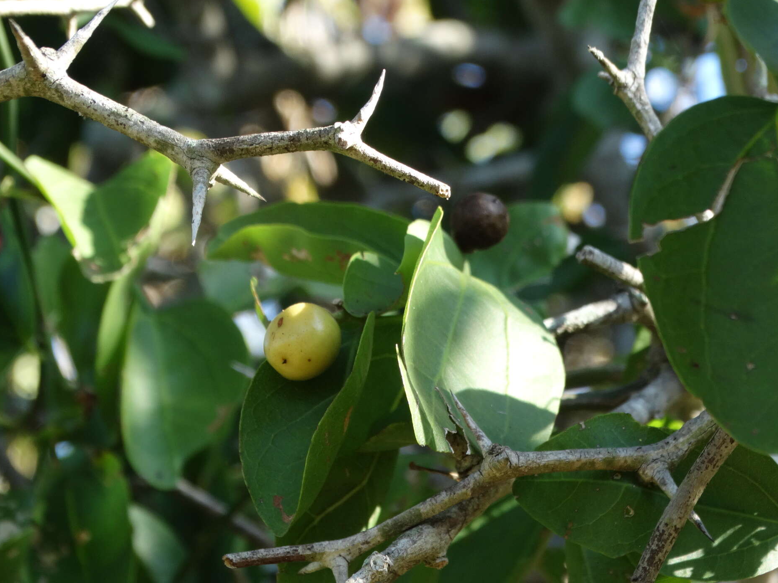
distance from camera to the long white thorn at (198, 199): 7 inches
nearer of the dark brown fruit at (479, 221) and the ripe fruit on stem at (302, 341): The ripe fruit on stem
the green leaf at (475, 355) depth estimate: 8 inches
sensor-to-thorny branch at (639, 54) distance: 9 inches
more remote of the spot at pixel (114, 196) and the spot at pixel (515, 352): The spot at pixel (114, 196)
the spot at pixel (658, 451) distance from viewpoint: 8 inches
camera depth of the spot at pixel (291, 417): 8 inches
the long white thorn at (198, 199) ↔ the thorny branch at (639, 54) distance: 3 inches
